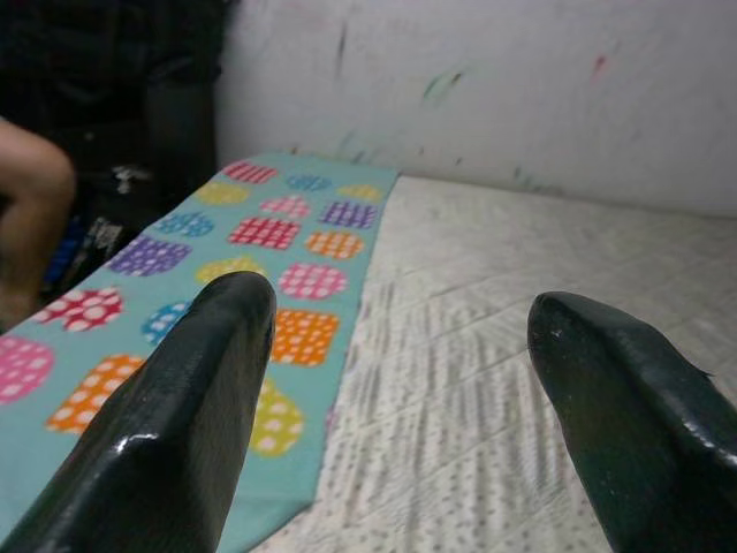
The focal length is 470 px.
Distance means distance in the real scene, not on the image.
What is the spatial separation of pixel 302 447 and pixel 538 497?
0.269 metres

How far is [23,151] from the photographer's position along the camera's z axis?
92.2 cm

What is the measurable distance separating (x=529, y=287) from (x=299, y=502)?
24.75 inches

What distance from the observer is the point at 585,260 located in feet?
3.523

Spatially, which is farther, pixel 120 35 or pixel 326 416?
pixel 120 35

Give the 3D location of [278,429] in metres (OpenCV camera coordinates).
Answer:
(-0.114, 0.186, 0.566)

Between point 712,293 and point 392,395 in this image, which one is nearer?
point 392,395

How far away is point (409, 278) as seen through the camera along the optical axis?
924 mm

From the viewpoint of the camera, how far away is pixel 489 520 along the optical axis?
0.487 m

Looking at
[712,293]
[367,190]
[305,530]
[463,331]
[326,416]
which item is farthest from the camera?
[367,190]

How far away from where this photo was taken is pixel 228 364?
71 mm

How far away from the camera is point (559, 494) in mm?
521

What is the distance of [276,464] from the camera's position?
520 millimetres

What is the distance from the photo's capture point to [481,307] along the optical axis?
85.2cm

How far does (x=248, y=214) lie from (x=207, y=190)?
171 millimetres

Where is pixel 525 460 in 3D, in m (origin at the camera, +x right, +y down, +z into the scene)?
(0.182, 0.221, 0.559)

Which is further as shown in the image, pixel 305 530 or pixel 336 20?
pixel 336 20

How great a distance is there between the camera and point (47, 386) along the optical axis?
59.5 cm

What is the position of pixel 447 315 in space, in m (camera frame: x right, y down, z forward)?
(0.129, 0.070, 0.819)

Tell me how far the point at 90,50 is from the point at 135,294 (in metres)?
0.684

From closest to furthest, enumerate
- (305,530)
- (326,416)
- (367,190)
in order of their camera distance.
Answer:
(305,530), (326,416), (367,190)

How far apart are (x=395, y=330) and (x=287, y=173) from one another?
2.506 ft

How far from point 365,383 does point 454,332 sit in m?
0.196
